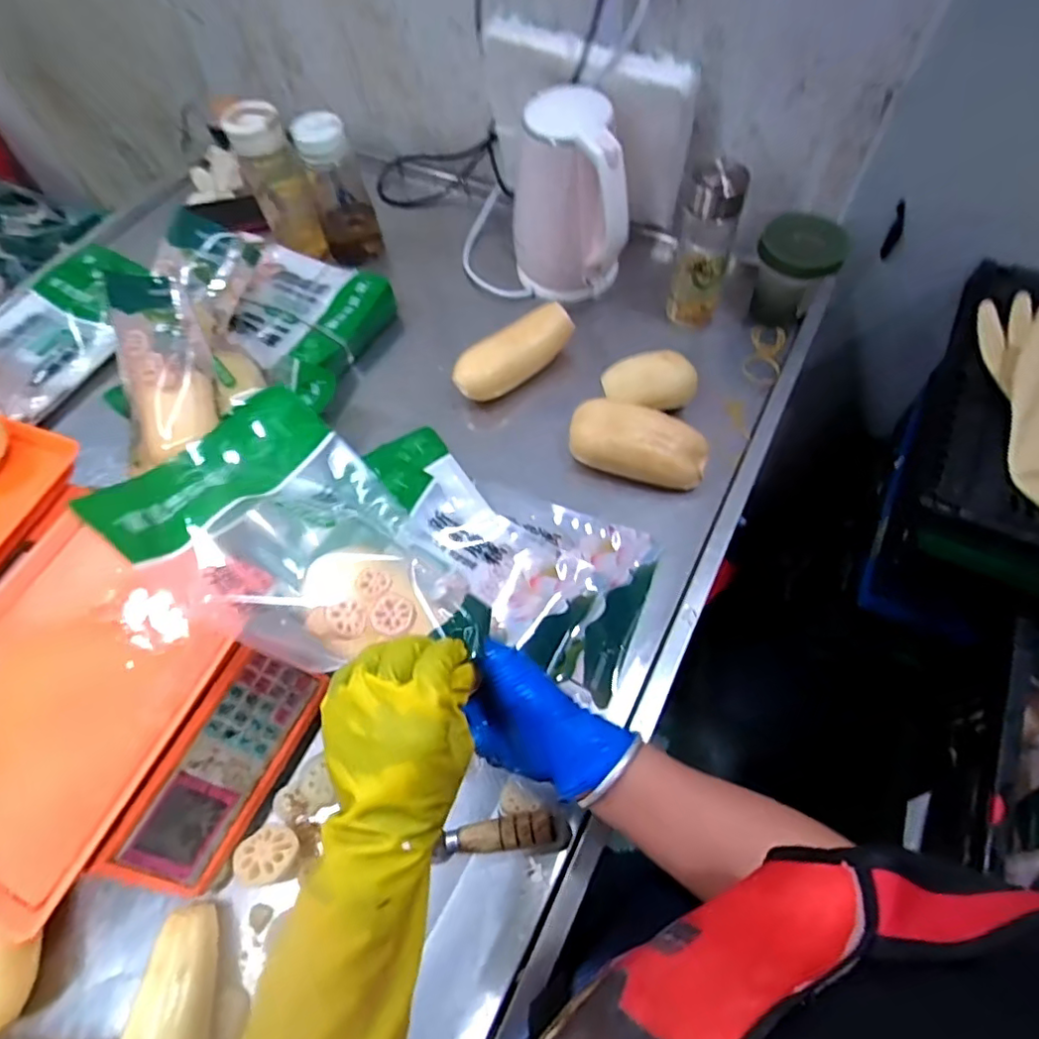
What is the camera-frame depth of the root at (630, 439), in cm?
67.4
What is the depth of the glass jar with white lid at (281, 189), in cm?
83.2
